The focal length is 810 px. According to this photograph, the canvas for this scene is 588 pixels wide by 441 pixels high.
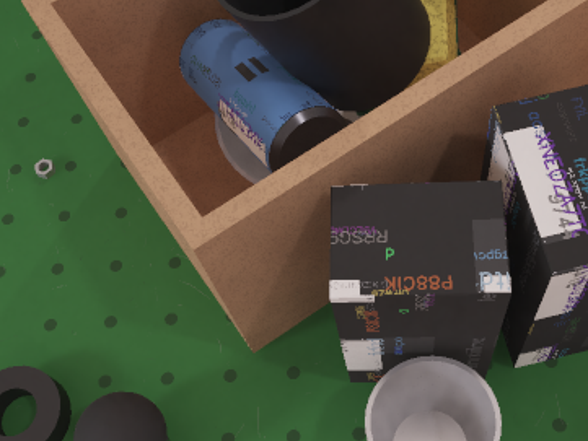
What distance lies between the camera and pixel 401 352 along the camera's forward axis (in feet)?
1.564

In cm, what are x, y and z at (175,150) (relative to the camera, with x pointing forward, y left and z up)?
(63.7, 9.1, 5.3)

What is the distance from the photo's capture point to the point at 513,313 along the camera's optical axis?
491 mm

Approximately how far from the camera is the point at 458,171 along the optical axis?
0.524m

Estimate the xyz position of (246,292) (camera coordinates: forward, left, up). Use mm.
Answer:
(479, 27, -42)

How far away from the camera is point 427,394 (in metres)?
0.500

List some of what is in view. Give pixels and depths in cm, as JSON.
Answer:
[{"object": "can", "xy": [256, 93], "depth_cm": 48.4}, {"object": "ball", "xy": [121, 436], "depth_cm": 48.8}, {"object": "box", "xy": [570, 222], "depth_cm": 39.7}]

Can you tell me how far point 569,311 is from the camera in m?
0.443

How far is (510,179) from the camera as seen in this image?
0.428 metres

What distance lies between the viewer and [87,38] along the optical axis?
0.527m

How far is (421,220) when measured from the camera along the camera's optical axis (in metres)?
0.413
